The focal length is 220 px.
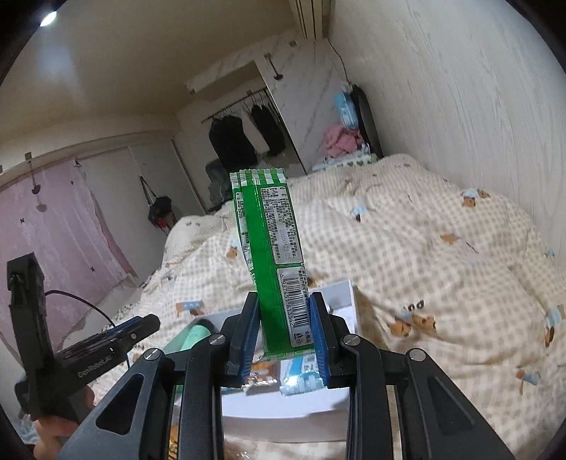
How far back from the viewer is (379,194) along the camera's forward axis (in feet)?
1.449

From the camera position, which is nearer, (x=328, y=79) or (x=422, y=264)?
(x=422, y=264)

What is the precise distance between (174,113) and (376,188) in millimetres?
2910

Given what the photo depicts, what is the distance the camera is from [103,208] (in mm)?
1417

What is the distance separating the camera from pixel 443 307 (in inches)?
6.91

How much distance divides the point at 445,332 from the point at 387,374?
0.158 meters

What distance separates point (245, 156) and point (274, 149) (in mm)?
428

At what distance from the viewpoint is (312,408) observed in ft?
0.447

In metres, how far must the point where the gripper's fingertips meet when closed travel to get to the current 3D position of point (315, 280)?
0.216

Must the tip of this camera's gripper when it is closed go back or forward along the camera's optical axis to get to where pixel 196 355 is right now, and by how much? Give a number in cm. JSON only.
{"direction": "back", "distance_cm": 6.2}

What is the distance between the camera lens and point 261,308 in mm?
116

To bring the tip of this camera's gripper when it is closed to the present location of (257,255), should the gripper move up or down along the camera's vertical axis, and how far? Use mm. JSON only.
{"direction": "up", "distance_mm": 29}

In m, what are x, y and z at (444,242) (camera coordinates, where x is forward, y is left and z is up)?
(0.258, -0.232, -0.001)

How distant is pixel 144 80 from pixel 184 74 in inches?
17.74

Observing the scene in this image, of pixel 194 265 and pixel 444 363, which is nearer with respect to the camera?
pixel 444 363

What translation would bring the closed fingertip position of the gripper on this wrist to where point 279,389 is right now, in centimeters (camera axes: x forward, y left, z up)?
(3.9, 0.6, -9.8)

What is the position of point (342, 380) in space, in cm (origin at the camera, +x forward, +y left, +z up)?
(6.5, -2.1, -5.0)

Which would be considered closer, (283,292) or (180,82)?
(283,292)

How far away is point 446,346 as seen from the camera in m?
0.152

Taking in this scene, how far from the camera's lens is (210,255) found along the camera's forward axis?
1.747 feet

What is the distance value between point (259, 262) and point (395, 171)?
77.8cm

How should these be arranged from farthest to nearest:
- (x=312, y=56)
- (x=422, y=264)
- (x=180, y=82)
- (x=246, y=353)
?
(x=180, y=82), (x=312, y=56), (x=422, y=264), (x=246, y=353)

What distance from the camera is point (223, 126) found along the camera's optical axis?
83.20 inches

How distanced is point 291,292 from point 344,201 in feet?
1.272

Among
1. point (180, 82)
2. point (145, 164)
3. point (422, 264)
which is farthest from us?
point (145, 164)

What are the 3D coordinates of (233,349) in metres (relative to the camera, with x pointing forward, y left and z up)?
(0.074, 0.019, -0.040)

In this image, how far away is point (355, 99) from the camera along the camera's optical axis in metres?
1.211
